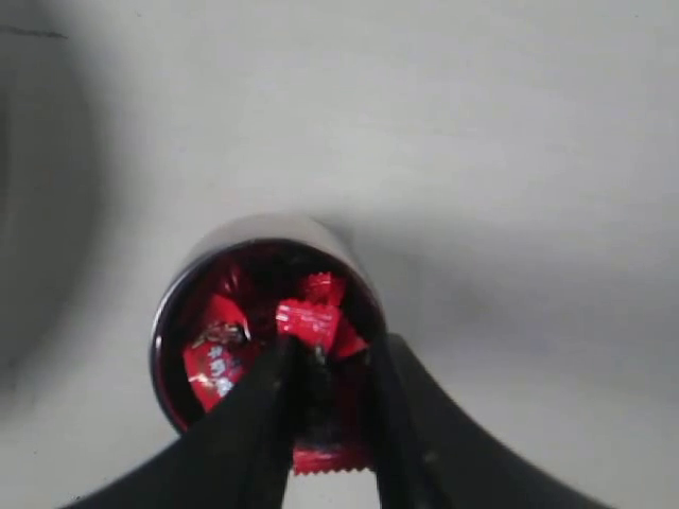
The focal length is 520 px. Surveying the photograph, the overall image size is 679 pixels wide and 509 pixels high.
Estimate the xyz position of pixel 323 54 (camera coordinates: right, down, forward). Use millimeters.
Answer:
(-6, -73, 216)

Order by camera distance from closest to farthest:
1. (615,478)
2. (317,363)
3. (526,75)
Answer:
(317,363) → (526,75) → (615,478)

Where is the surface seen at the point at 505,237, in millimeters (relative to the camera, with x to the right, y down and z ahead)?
(74, 2, 232)

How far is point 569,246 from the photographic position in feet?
0.775

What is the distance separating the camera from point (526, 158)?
230 mm

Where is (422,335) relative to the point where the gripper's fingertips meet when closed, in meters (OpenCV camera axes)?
(0.038, 0.014, 0.112)

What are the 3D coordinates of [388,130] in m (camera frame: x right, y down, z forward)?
(0.022, -0.043, 0.222)

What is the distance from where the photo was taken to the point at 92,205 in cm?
21.1

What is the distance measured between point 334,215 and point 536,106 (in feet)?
0.327

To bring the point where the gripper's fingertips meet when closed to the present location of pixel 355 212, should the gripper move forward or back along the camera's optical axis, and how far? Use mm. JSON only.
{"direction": "forward", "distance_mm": 103}

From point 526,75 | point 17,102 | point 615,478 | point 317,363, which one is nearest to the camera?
point 317,363

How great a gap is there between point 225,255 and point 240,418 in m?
0.071

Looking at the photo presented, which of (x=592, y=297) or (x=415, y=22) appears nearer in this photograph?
(x=415, y=22)

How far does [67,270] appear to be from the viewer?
21.2 centimetres

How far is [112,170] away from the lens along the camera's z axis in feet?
0.690

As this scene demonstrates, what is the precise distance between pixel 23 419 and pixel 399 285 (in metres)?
0.165

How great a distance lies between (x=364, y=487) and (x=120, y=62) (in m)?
0.207

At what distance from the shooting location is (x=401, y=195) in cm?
22.5

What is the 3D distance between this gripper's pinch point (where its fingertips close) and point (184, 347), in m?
0.046

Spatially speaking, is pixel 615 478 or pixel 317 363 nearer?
pixel 317 363

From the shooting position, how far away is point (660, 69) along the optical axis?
0.768ft

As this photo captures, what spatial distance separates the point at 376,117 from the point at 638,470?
20.8 centimetres

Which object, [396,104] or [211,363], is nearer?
[211,363]

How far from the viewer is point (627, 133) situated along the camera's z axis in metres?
0.235

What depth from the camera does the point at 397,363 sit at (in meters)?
0.100

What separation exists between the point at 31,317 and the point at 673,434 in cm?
29.3

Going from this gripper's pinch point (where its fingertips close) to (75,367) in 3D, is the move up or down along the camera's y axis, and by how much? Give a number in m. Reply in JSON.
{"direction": "down", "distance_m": 0.023}
